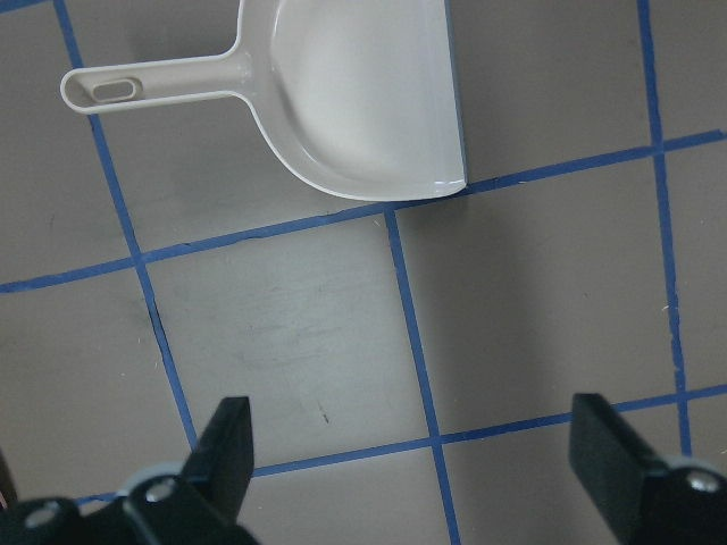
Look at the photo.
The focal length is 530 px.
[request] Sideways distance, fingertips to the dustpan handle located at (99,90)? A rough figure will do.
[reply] Best guess: 21 cm to the left.
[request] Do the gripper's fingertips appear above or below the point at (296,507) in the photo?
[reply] In the photo, the gripper's fingertips are above the point at (296,507).
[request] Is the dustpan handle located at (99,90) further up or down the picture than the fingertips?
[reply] The dustpan handle located at (99,90) is further up in the picture.
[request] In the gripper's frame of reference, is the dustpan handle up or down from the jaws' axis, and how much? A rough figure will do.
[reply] That's 12 cm up, gripper frame.
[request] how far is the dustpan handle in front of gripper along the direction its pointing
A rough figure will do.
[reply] 25 cm from the fingertips.
